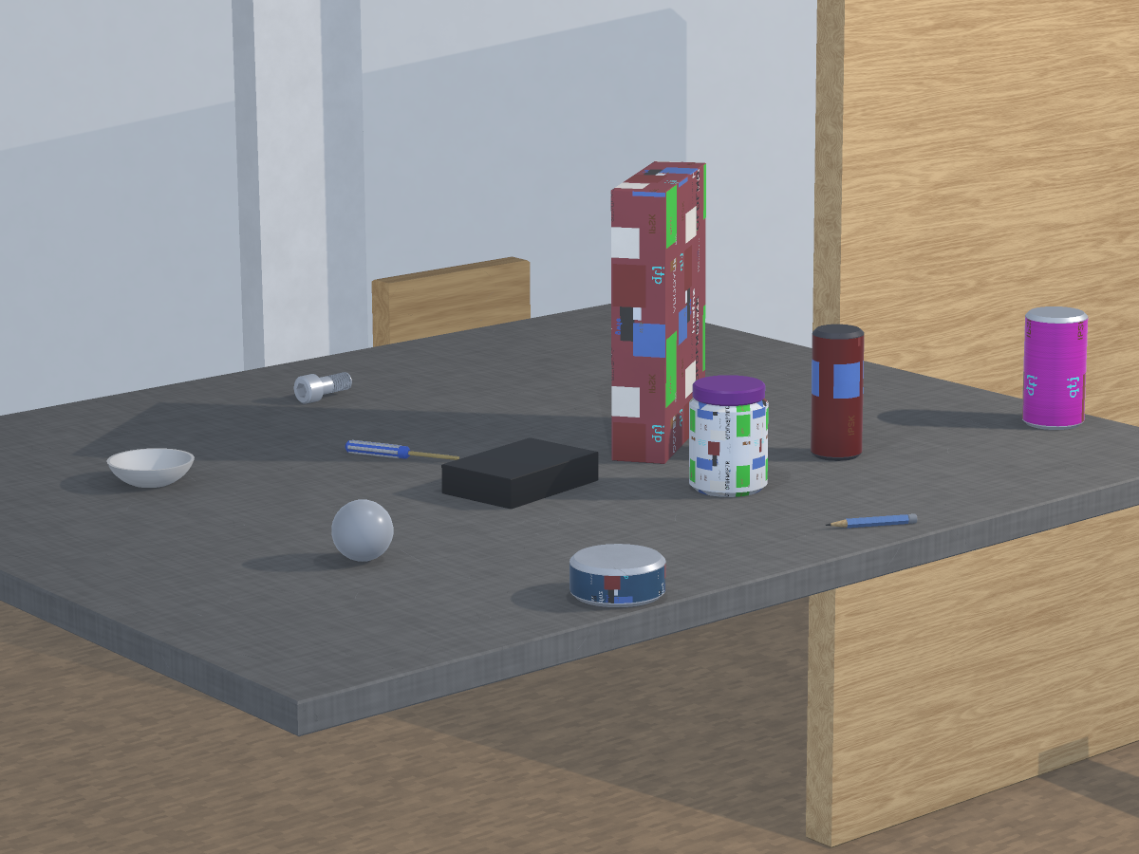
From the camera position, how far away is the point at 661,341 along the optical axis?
10.243 feet

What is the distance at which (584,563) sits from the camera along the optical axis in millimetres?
2699

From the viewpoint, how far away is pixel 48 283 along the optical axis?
6.569m

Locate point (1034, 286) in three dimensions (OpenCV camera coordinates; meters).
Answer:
(0.691, -0.210, 4.580)

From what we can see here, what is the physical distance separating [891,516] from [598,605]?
37.4cm

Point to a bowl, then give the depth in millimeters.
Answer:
(151, 466), 3124 millimeters

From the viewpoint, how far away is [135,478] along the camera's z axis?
10.032 feet

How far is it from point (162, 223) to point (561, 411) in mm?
3282

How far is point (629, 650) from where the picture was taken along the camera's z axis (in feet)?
17.777

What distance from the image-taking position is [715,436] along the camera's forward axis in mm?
3013

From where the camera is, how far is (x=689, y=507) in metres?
2.998

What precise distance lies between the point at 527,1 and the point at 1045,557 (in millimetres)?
2102

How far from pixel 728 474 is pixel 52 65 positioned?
373.5 centimetres

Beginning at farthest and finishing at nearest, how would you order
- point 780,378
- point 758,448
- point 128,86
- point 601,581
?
1. point 128,86
2. point 780,378
3. point 758,448
4. point 601,581

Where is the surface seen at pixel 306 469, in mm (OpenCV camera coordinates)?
(-269, 43, 3144)

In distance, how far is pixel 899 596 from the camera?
4517mm

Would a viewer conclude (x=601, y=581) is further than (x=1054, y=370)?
No

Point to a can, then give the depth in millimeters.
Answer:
(837, 392), 3139 millimeters

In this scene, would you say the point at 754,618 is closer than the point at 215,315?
Yes
